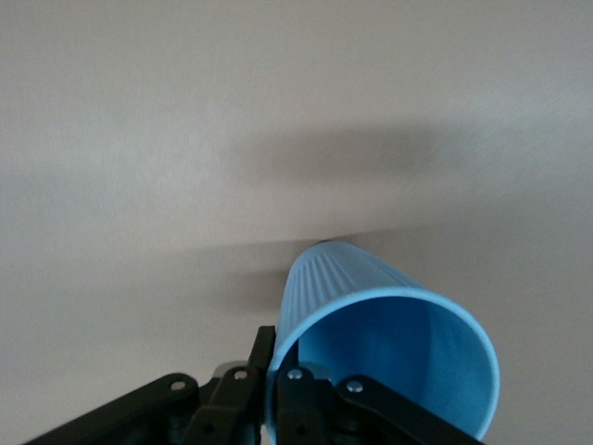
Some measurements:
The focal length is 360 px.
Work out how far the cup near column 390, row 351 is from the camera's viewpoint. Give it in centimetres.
The cup near column 390, row 351 lies at roughly 18.2 centimeters from the camera.
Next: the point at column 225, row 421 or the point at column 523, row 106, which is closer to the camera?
Comparing how far the point at column 225, row 421 and the point at column 523, row 106 are from the camera, the nearer is the point at column 225, row 421.
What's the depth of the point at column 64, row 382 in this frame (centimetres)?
From the viewpoint of this photo, the point at column 64, row 382 is 23.0 centimeters away.
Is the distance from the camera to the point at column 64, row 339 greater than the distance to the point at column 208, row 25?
yep
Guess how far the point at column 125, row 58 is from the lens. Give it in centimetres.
From where the picture was taken, the point at column 125, row 58 is about 19.5 centimeters away.
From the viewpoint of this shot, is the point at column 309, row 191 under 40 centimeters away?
yep
